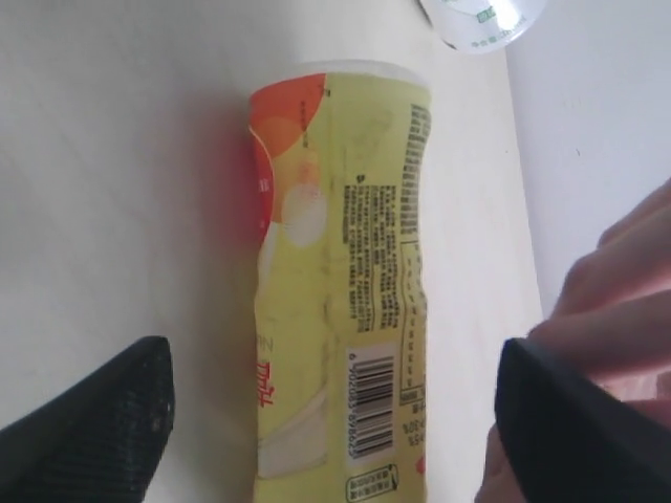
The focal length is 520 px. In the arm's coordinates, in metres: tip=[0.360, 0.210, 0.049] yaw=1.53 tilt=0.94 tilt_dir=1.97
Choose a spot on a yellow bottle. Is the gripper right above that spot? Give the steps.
Yellow bottle: at (342, 272)
Spot straight below the gripper: (153, 332)
Offset right in the picture ≈ 0.032 m
Offset up in the picture ≈ 0.020 m
Picture right, in the arm's axes = (cos(yaw), sin(yaw)) = (cos(1.53), sin(1.53)) = (0.041, 0.999)
Picture up, in the arm's axes = (-sin(yaw), cos(yaw)) = (-0.999, 0.041)
Move = offset right × picture right + offset up × picture up = 0.032 × (0.041, 0.999) + 0.020 × (-0.999, 0.041) = (-0.019, 0.033) m
Target = tip + move = (0.360, 0.210) + (-0.019, 0.033) = (0.341, 0.243) m
Length of the move = √((-0.019)² + 0.033²) = 0.038 m
Lined up (within 0.02 m)? 0.038 ≥ 0.02, so no
